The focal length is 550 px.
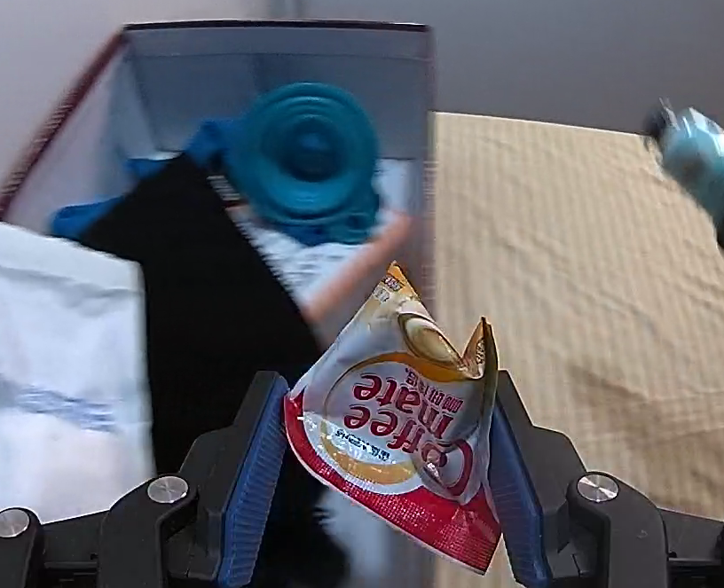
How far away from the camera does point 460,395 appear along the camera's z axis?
0.112 metres

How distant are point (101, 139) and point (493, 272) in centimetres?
23.5

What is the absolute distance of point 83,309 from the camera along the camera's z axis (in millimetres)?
179

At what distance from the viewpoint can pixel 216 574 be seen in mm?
69

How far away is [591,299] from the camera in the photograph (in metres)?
0.290

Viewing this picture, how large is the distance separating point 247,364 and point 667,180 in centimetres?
32.4

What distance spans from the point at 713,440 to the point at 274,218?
0.249 m

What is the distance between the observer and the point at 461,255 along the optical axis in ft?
1.011

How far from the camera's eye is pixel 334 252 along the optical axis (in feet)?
0.785

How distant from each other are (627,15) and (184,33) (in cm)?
60.6

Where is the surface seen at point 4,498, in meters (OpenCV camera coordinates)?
(-0.101, 0.061, 0.124)

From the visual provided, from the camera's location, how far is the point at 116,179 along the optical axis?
0.303 meters

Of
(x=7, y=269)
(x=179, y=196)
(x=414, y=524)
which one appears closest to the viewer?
(x=414, y=524)

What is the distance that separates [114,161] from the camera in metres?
0.296

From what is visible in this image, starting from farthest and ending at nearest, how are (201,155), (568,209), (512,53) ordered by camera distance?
(512,53)
(568,209)
(201,155)

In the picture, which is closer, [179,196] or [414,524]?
[414,524]

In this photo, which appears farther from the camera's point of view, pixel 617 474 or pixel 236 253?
pixel 617 474

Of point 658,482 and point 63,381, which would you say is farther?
point 658,482

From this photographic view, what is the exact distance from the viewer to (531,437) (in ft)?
0.309

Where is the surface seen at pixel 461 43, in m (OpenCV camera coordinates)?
(0.135, -0.340, 0.682)

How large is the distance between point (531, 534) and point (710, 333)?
0.266 m

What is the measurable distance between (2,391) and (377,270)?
0.546 ft

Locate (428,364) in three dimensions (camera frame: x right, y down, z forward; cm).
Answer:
(1.4, 1.5, 11.4)
